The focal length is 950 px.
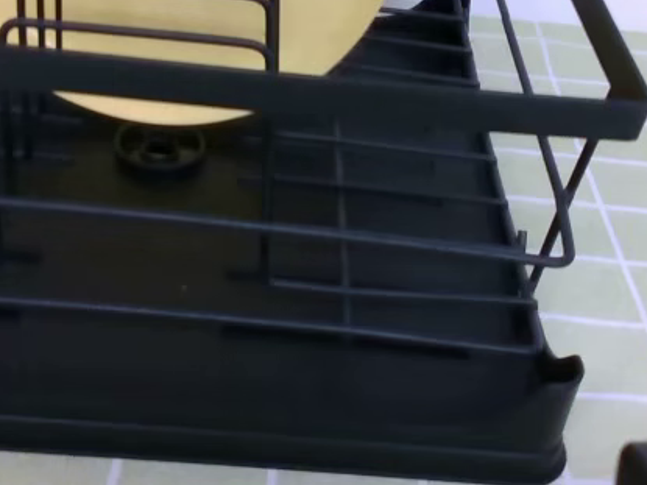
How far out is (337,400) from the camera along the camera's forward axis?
330 millimetres

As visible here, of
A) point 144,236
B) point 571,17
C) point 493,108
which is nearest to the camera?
point 493,108

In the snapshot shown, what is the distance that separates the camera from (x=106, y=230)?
37.7 cm

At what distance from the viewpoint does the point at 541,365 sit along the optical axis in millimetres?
353

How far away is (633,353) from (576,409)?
0.146 feet

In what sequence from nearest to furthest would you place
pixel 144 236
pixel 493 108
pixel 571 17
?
pixel 493 108, pixel 144 236, pixel 571 17

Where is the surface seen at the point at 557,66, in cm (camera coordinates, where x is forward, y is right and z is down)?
(55.9, 13.5, -10.2)

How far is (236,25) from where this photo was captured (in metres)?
0.41

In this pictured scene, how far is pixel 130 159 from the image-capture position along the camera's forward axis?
0.41 meters

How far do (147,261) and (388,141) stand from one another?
14.6 centimetres

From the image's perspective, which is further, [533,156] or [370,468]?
[533,156]

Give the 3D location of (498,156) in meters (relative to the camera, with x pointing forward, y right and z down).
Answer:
(0.474, 0.086, -0.042)

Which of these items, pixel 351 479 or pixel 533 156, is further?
pixel 533 156

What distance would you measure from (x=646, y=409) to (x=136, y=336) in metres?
0.19

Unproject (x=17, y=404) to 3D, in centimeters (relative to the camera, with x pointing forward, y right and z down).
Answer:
(30.8, -10.0, 5.3)

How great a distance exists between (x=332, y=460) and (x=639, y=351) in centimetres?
14.3

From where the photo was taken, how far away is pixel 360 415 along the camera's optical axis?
0.33 meters

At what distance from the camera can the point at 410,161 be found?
17.56 inches

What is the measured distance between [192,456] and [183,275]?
0.08 m

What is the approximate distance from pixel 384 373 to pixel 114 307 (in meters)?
0.10

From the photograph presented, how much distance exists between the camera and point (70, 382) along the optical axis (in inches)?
12.49

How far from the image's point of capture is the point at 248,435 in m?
0.31

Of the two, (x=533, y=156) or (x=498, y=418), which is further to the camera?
(x=533, y=156)
